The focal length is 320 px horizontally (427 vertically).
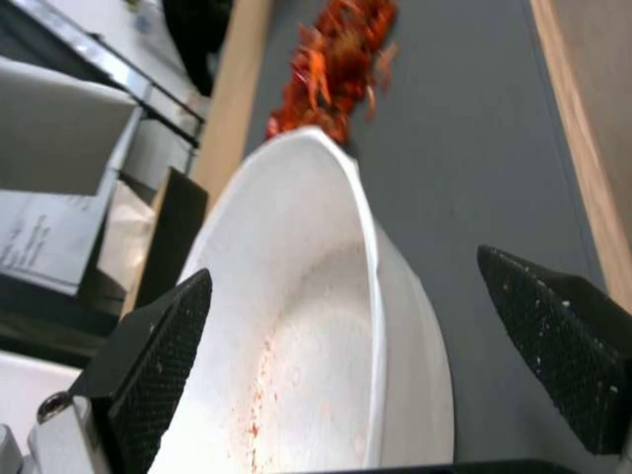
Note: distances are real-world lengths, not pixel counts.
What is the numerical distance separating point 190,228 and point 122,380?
1.658 ft

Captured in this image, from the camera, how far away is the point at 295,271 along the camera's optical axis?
304mm

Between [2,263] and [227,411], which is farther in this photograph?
[2,263]

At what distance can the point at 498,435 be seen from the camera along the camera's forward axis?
16.2 cm

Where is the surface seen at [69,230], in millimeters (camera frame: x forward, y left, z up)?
(1965, 1529, 37)

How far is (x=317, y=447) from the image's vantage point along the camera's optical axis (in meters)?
0.238

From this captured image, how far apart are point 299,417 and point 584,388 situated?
21.1 cm

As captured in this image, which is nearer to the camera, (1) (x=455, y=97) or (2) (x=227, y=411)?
(1) (x=455, y=97)

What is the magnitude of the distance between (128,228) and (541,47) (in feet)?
1.737

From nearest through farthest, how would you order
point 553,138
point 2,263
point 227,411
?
point 553,138 < point 227,411 < point 2,263

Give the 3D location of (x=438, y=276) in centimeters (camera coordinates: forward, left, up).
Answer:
(20.7, -7.9, -1.9)

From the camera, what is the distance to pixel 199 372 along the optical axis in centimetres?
28.2

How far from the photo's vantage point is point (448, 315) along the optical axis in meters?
0.195

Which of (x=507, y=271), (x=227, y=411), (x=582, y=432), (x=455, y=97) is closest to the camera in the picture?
(x=582, y=432)

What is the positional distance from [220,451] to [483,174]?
0.863ft

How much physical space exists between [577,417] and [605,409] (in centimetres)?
1.2

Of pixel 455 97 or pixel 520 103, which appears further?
pixel 455 97

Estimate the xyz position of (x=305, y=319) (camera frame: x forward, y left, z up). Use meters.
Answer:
(0.287, 0.010, -0.054)

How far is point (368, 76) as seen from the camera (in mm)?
324

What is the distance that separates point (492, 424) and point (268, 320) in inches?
7.99

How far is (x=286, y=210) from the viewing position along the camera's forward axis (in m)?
0.280

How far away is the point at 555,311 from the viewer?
0.089 m

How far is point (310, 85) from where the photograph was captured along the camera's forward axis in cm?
36.7
